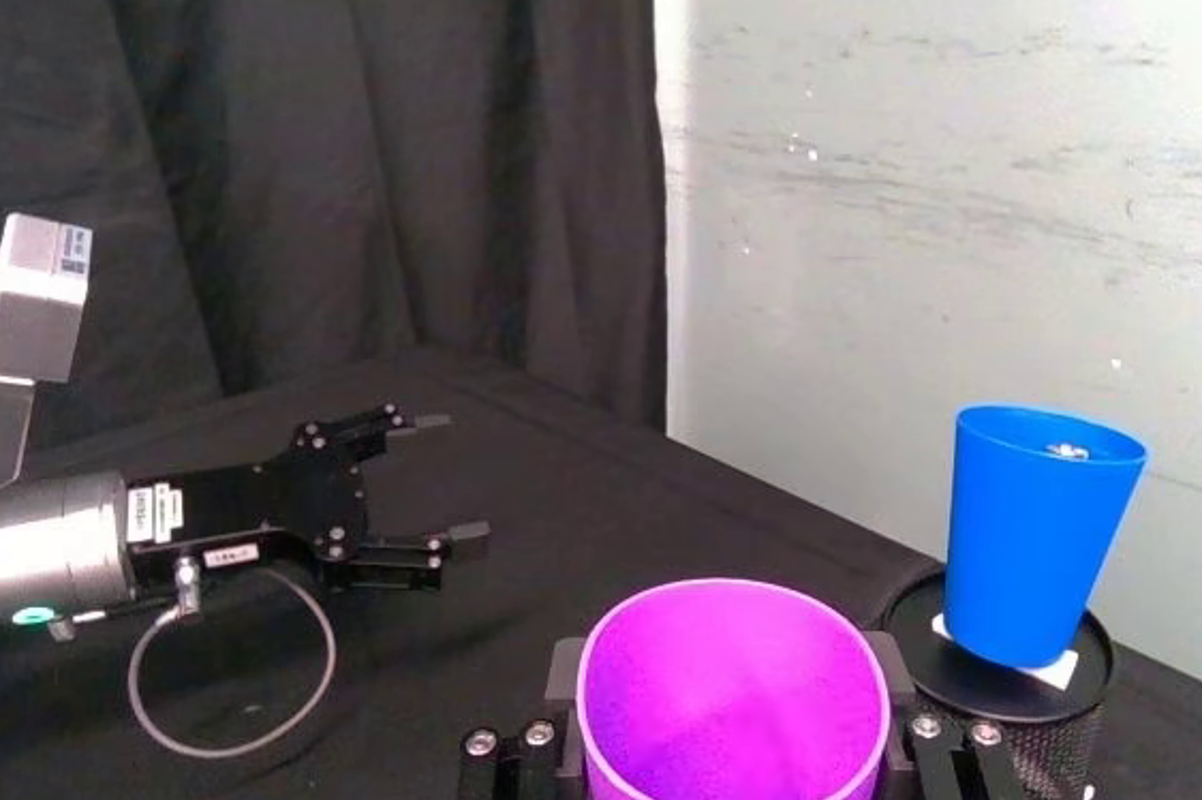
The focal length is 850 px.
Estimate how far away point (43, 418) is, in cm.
71.5
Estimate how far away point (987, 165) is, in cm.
72.8
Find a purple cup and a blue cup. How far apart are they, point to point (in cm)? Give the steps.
Purple cup: pixel (732, 698), depth ≈ 16.7 cm
Blue cup: pixel (1044, 480), depth ≈ 27.0 cm
Gap in the image plane ≈ 11.4 cm
Depth gap = 27.0 - 16.7 = 10.3 cm
Distance = √(gap in the image plane² + depth gap²) = √(11.4² + 10.3²) = 15.4 cm
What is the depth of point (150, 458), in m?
0.68
